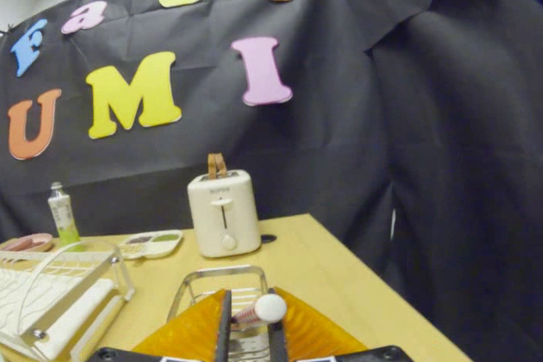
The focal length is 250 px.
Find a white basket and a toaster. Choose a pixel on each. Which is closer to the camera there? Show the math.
White basket: at (51, 292), depth ≈ 30.0 cm
Toaster: at (222, 196), depth ≈ 45.4 cm
Compare the depths: 30.0 < 45.4
Closer to the camera: white basket
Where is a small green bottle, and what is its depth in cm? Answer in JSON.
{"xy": [58, 200], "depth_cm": 50.2}
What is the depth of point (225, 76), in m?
0.744
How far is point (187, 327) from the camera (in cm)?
9.8
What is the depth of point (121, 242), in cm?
59.5
